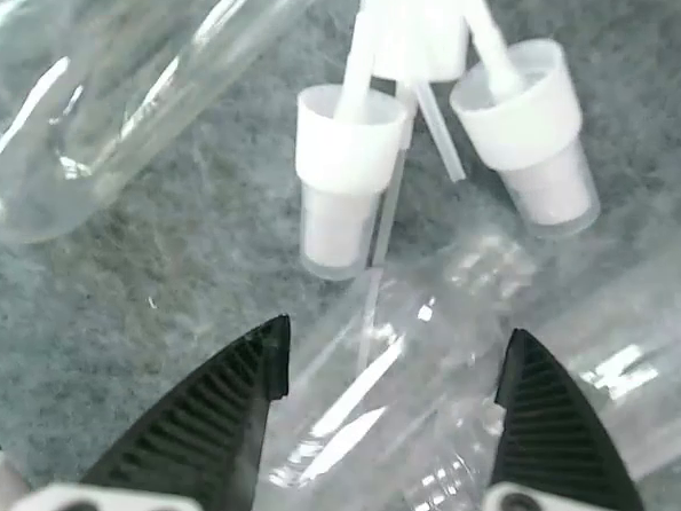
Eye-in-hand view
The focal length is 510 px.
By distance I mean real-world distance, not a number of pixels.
Work out how far pixel (187, 469) is from pixel (529, 33). Roughly is fine. Write numbers in words.

twelve centimetres

If I'm looking through this camera, how far away is pixel (89, 379)? Roughly is fine. Write numbers in words.

sixteen centimetres

how far away is pixel (379, 114) from pixel (8, 289)
Roughly is fine. Write numbers in words.

twelve centimetres

does pixel (8, 289) sit further than 30 centimetres away from the lens
(yes/no)

no

How far away does pixel (160, 195) sit from the point where this was shot? Roughly is fine. Write numbers in words.

fourteen centimetres

